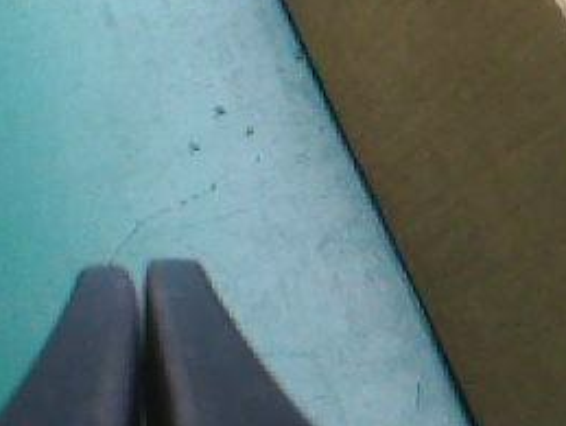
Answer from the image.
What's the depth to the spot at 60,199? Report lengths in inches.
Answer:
12.1 inches
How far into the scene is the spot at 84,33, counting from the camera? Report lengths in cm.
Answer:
32.2 centimeters
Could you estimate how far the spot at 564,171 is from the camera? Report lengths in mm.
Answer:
235 millimeters
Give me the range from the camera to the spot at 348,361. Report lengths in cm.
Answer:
30.3 centimeters
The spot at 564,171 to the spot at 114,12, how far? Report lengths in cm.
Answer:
14.9 centimeters
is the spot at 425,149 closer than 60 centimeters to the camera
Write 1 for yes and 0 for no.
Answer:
1
